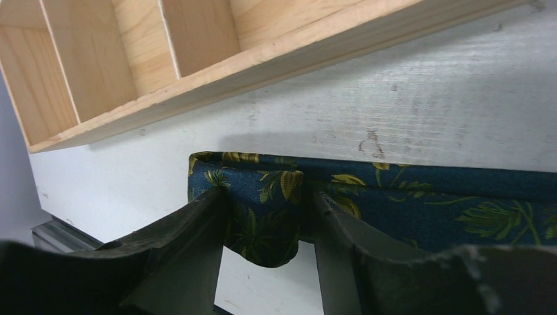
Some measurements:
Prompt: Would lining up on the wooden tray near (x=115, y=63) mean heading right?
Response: No.

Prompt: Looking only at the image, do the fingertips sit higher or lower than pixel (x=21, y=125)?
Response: Lower.

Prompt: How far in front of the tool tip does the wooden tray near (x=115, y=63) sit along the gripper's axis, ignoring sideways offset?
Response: 106 mm.

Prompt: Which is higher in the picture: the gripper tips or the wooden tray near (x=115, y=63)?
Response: The wooden tray near (x=115, y=63).

